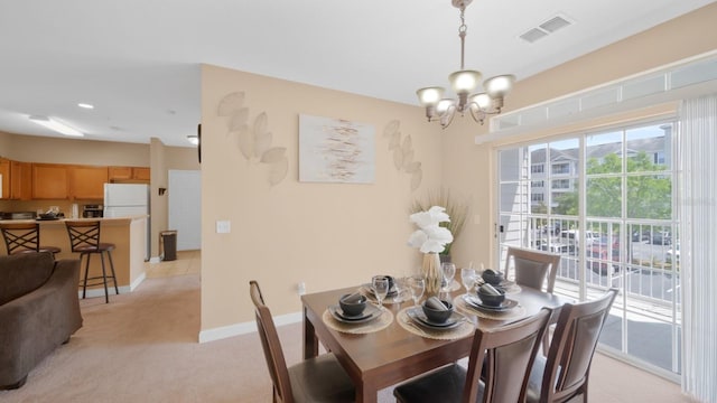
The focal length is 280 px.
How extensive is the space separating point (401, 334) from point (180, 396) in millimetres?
1786

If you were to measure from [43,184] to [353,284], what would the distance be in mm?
6921

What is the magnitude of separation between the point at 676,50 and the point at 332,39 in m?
2.63

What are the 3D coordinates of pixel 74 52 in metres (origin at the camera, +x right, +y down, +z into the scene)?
(-2.61, -1.38, 2.61)

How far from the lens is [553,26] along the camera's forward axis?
2.21 metres

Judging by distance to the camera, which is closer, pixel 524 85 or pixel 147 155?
pixel 524 85

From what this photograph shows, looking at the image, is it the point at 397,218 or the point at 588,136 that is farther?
the point at 397,218

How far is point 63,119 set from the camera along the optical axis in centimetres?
468

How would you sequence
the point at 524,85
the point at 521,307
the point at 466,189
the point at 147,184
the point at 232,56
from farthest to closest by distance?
1. the point at 147,184
2. the point at 466,189
3. the point at 524,85
4. the point at 232,56
5. the point at 521,307

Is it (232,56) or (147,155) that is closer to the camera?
(232,56)

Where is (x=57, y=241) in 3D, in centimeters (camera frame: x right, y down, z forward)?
(-409, 54, 386)

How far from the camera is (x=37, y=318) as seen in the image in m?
2.22

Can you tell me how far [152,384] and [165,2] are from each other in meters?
2.78

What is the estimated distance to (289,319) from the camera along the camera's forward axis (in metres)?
3.21

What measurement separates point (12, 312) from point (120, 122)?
12.8 feet

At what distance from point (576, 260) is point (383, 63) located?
2747mm

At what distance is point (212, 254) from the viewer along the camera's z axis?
2838 mm

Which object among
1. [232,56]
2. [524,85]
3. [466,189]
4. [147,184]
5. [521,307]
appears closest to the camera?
[521,307]

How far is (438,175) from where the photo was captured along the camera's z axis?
13.9 ft

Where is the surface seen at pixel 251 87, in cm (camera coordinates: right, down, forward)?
(-113, -120, 299)

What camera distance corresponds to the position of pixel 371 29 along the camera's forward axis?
2258mm

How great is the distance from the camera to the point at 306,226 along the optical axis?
3.32 meters

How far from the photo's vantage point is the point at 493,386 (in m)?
1.12
